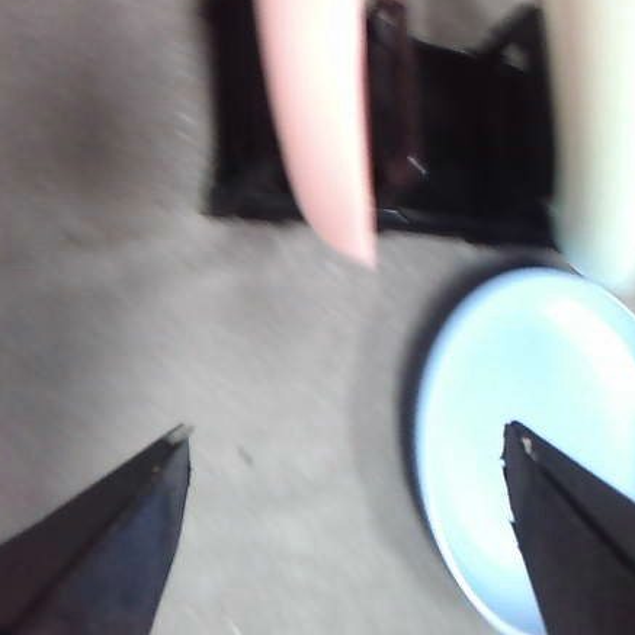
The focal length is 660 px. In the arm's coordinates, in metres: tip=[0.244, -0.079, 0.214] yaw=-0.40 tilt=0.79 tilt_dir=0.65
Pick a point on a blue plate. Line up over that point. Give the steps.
Blue plate: at (542, 350)
Spot straight below the gripper: (151, 476)
Offset right in the image ≈ 0.226 m
Offset up in the image ≈ 0.076 m
Image right, in the arm's axes = (cos(yaw), sin(yaw)) = (cos(-0.40), sin(-0.40)) = (0.921, -0.389)
Image up, in the arm's axes = (-sin(yaw), cos(yaw)) = (0.389, 0.921)
Move = offset right × image right + offset up × image up = 0.226 × (0.921, -0.389) + 0.076 × (0.389, 0.921) = (0.238, -0.018) m
New position = tip + move = (0.244, -0.079) + (0.238, -0.018) = (0.482, -0.097) m
Distance to move = √(0.238² + (-0.018)²) = 0.239 m
Lined up to begin with (within 0.02 m)? 0.239 ≥ 0.02, so no
